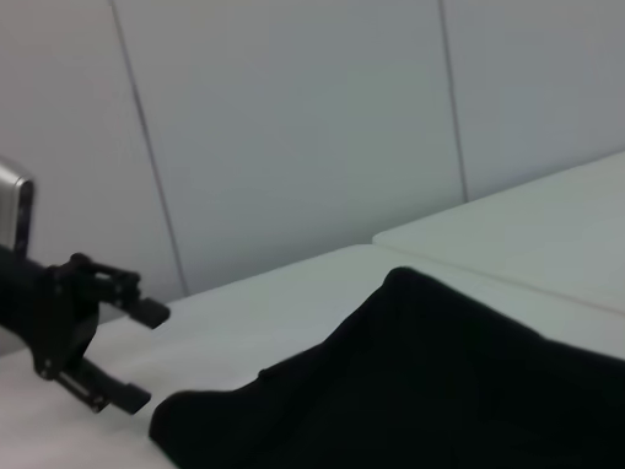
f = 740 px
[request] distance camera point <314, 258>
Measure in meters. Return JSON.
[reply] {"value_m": 0.896}
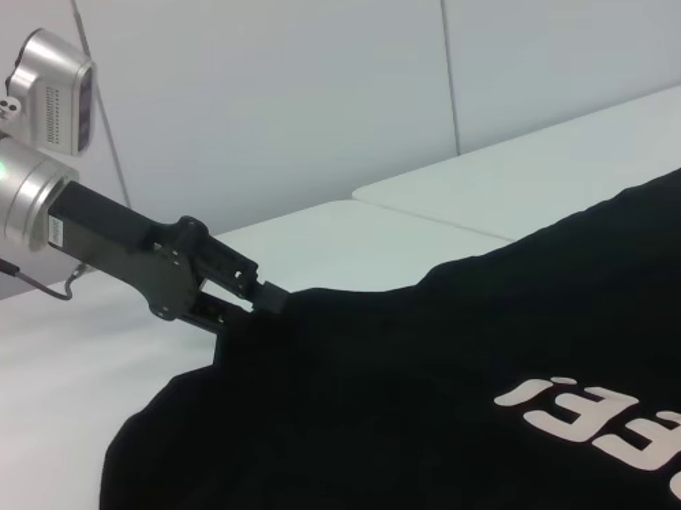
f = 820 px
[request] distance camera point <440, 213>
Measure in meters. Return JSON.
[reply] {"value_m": 0.800}
